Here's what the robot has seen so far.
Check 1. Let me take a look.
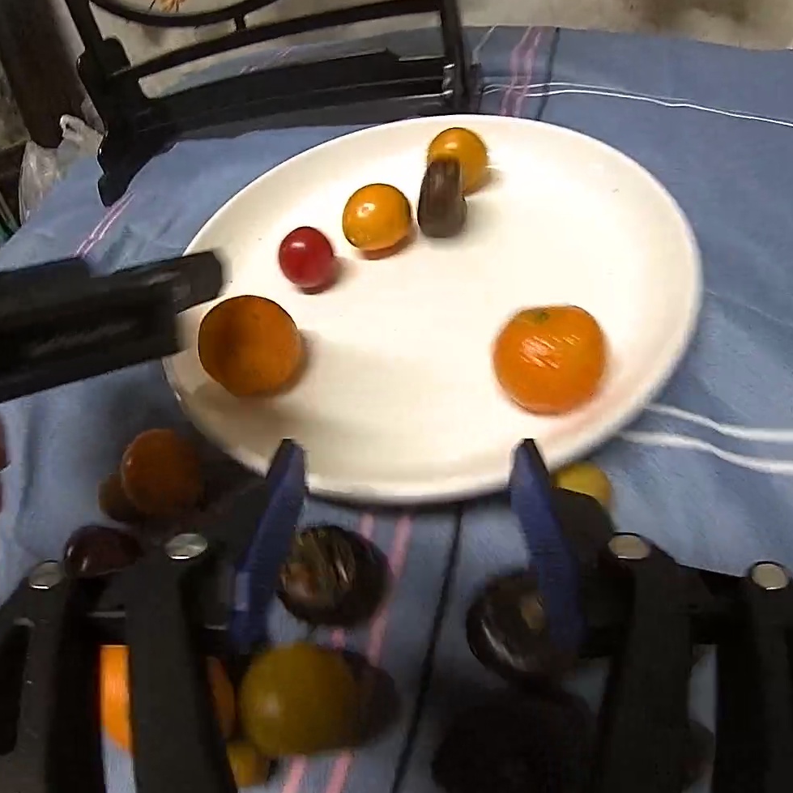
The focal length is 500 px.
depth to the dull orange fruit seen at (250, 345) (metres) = 0.192
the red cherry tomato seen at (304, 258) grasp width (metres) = 0.028
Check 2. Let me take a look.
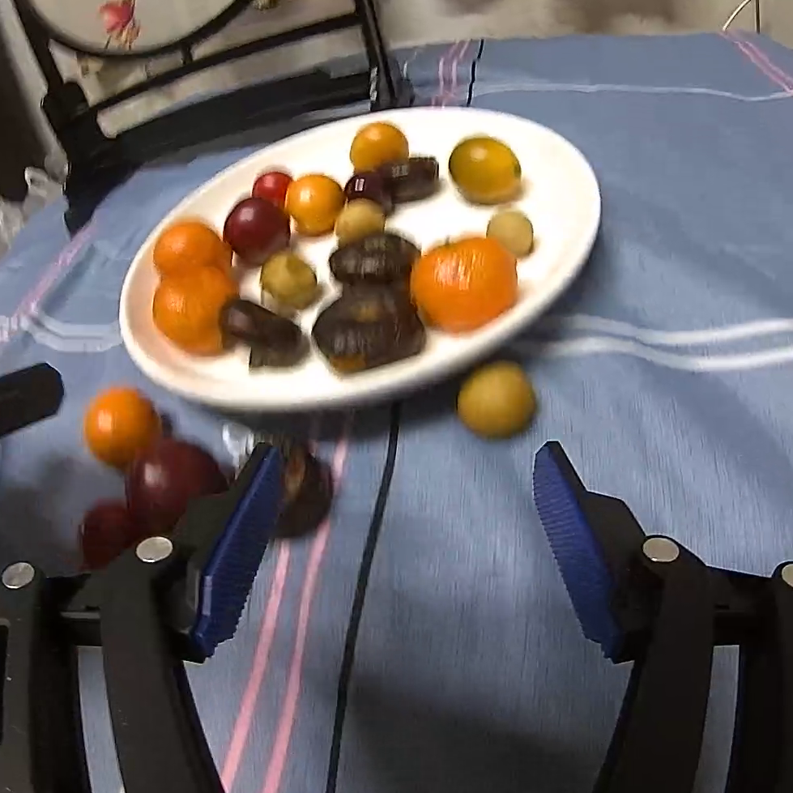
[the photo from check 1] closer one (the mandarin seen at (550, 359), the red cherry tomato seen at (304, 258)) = mandarin
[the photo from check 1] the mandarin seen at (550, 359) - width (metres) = 0.041
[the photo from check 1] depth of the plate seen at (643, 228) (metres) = 0.222
